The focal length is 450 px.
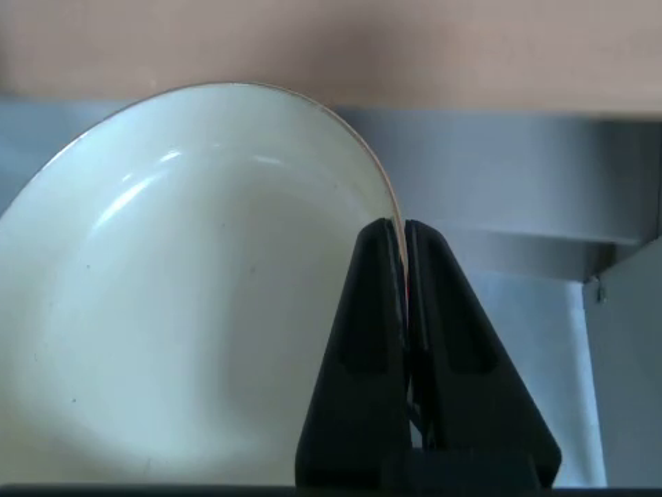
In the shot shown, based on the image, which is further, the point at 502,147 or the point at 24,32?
the point at 502,147

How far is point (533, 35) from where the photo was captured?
0.561 ft

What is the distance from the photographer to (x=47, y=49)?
0.252 meters

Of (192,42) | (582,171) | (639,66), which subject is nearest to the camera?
(639,66)

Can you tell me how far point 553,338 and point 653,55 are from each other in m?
0.778

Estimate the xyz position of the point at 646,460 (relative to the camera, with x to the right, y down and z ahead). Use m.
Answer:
(0.376, 0.253, 0.507)

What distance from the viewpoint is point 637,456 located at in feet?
1.741

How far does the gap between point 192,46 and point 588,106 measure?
0.585 ft

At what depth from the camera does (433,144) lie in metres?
0.537

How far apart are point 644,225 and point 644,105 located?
1.225 ft

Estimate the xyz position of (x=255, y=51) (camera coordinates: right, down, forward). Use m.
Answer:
(-0.034, -0.090, 0.209)

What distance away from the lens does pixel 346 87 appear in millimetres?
195

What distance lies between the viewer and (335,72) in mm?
198

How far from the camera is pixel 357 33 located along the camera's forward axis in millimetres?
195

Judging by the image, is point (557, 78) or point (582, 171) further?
point (582, 171)

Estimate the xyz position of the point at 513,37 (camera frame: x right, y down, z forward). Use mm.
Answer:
(73, -84, 173)

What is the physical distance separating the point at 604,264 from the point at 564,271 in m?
0.131

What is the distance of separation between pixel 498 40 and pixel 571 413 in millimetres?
824

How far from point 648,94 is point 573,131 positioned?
376mm

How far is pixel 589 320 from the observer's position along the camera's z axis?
27.13 inches

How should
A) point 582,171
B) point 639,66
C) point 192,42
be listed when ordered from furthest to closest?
point 582,171
point 192,42
point 639,66

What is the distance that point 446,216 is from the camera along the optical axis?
53.0 cm
